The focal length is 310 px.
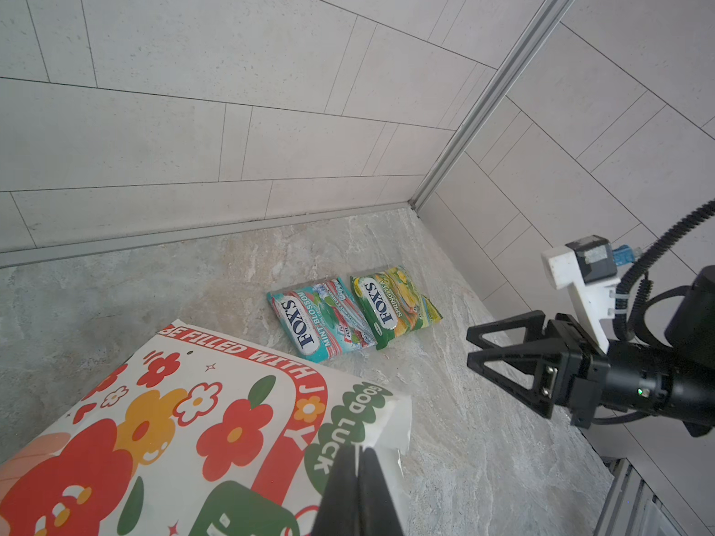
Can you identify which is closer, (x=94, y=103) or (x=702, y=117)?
(x=94, y=103)

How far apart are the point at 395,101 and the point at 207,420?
577 millimetres

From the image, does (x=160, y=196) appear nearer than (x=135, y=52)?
No

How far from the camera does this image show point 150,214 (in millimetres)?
474

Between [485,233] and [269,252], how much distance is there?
1.791 ft

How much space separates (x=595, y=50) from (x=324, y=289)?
0.64 metres

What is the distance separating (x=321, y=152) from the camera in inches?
22.69

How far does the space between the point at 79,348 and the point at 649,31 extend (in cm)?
94.2

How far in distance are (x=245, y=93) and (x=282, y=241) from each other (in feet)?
0.77

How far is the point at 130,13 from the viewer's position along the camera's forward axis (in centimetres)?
30.7

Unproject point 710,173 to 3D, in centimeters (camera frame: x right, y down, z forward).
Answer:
(56.2, -14.0, 51.0)

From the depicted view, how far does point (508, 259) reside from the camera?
30.07 inches

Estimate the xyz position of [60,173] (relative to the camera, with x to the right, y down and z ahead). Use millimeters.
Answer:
(-355, -106, 365)

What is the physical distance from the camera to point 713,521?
56.4 centimetres

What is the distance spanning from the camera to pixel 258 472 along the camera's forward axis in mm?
137

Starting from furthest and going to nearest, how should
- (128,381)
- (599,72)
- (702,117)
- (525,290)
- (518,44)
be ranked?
(525,290), (518,44), (599,72), (702,117), (128,381)

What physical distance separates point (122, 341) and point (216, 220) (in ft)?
0.81

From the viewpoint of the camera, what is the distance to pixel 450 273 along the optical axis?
2.474ft

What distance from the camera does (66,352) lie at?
13.37 inches

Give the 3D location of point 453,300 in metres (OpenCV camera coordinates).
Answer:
(0.217, 0.073, 0.696)

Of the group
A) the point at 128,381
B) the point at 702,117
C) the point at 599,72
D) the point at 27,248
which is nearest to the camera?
the point at 128,381

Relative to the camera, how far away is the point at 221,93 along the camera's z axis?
40.6 centimetres

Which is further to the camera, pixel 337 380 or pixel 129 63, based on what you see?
pixel 129 63
